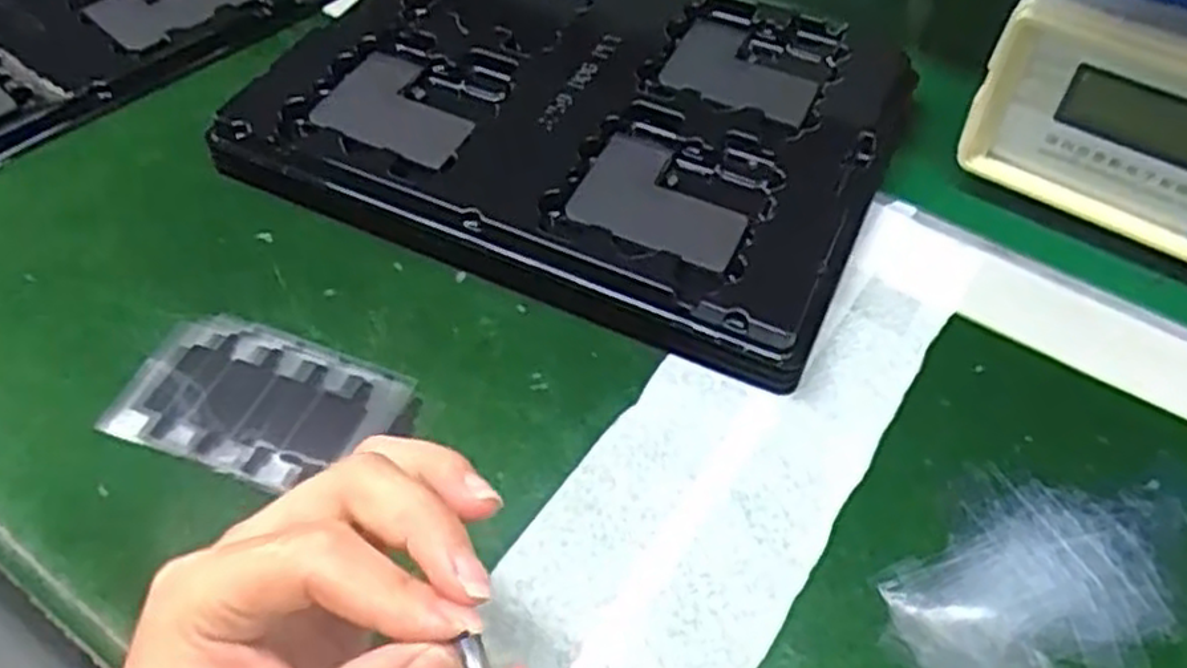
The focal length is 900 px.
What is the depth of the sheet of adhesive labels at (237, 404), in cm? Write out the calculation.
Edge pixels: (160, 344), (409, 431)
Physical span ≈ 10.4 cm
Span in the image = sqrt((409 - 160)^2 + (431 - 344)^2) = 264 px
Distance = focal length * physical span / span in the image = 900 * 10.4 / 264 = 35.5 cm
